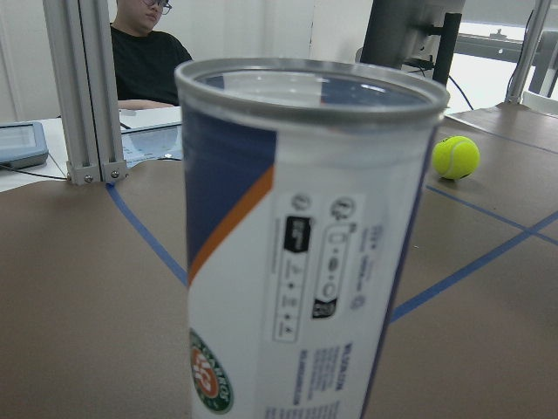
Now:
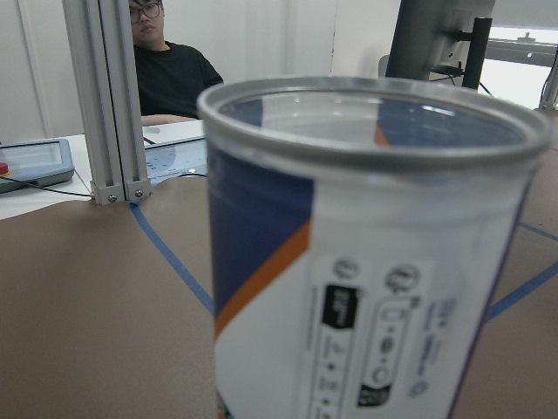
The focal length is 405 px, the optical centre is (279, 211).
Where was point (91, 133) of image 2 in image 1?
[68, 113]
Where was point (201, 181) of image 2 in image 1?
[177, 164]
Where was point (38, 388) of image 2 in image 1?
[19, 350]
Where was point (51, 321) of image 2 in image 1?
[30, 291]
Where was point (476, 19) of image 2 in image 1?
[447, 14]
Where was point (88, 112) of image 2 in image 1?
[64, 92]
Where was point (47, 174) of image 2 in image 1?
[20, 156]
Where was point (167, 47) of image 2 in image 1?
[144, 32]
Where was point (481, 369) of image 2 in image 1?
[430, 332]
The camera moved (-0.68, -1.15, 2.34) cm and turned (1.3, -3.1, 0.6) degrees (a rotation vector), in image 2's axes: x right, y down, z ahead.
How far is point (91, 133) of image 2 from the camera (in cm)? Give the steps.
Same point in image 1: (68, 113)
Lens distortion: small
Without the rotation = (68, 113) rotated by (-1.3, 3.1, -0.6) degrees = (95, 127)
Parallax in y = 127 - 133 = -6 px, too small to triangulate
Depth by eye ≈ 46.2 cm
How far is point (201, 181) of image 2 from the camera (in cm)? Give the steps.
Same point in image 1: (177, 164)
Lens distortion: small
Without the rotation = (177, 164) rotated by (-1.3, 3.1, -0.6) degrees = (200, 175)
Parallax in y = 175 - 181 = -6 px, too small to triangulate
Depth by eye ≈ 59.0 cm
